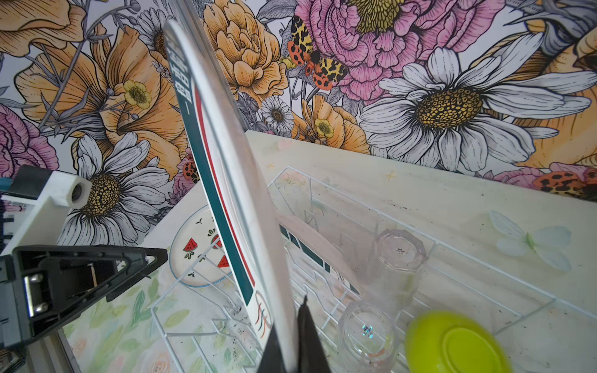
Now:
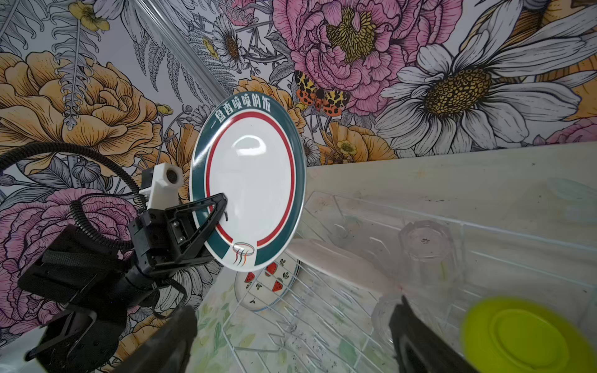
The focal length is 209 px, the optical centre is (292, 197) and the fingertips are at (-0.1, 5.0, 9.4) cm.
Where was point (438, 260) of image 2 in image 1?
[409, 273]
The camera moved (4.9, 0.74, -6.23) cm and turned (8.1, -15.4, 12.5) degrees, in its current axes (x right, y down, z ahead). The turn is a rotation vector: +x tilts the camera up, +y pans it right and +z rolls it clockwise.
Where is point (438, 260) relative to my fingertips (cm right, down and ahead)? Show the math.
In image 1: (409, 273)
Lens distortion: small
With the camera's turn undone = (409, 273) rotated by (-8.1, 15.4, -12.5) degrees = (534, 289)
Parallax in x = 534 − 438 = 96 px
Pixels from centre = 534 − 292 = 242 px
Depth = (focal length × move right − pixels from centre × move ahead) ÷ parallax = (209 × 4.9 − 242 × (-6.23)) ÷ 96 = (1024.1 − (-1507.66)) ÷ 96 = 2531.76 ÷ 96 = 26.4 cm
Right of the camera ≈ 18.5 cm
Down from the camera ≈ 7.4 cm
Offset = (right, down, depth) − fingertips = (18.5, 7.4, 26.4) − (-0.1, 5.0, 9.4) = (18.6, 2.4, 17.0) cm
Between the fingers? no
